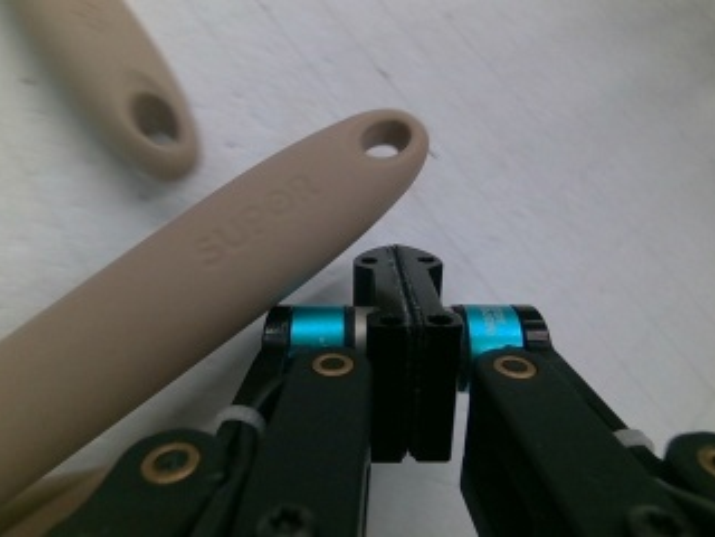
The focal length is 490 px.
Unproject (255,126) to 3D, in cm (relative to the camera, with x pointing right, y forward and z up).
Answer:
(-2.7, 12.6, 3.7)

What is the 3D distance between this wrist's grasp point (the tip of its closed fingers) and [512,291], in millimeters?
40

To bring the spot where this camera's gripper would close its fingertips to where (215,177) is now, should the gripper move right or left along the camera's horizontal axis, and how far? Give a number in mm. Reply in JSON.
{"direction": "left", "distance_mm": 42}

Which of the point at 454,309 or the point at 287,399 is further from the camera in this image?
the point at 454,309

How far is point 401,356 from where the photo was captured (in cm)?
7.6

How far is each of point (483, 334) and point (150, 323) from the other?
53mm

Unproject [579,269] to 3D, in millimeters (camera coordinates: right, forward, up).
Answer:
(65, 143, 0)

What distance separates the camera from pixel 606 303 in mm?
142

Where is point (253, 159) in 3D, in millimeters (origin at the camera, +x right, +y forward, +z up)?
(-26, 122, 27)

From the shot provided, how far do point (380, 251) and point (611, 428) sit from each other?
51 millimetres

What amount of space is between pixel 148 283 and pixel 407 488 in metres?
0.071

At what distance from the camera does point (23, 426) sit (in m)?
0.061

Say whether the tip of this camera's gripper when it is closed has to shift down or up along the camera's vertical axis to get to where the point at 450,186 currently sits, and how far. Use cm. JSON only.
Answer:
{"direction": "up", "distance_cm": 3.1}

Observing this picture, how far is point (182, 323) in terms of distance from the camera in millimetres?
77

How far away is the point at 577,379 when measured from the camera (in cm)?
7.5

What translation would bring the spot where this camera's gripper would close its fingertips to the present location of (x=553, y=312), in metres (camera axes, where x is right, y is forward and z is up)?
(0.047, 0.020, -0.005)

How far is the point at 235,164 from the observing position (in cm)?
12.0

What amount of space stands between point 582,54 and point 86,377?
196mm

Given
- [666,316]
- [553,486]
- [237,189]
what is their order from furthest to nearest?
[666,316]
[237,189]
[553,486]

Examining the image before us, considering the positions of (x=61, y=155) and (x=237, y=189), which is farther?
(x=61, y=155)

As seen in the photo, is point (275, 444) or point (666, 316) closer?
point (275, 444)

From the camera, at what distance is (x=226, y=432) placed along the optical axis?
0.062 meters

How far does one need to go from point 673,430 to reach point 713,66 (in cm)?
16.8

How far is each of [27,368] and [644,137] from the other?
19.6cm

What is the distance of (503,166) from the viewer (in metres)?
0.149

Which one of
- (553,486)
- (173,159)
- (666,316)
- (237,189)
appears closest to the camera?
(553,486)

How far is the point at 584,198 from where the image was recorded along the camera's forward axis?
155mm
